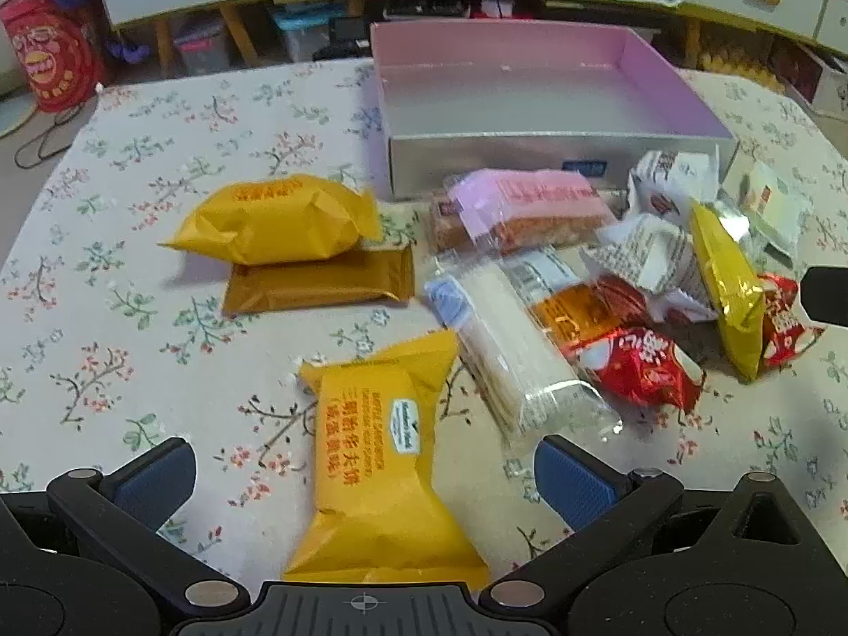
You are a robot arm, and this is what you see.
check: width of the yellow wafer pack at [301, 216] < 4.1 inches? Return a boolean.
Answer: true
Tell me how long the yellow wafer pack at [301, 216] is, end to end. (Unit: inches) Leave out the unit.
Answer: 4.3
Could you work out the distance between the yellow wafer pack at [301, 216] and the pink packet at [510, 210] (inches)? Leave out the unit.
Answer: 4.3
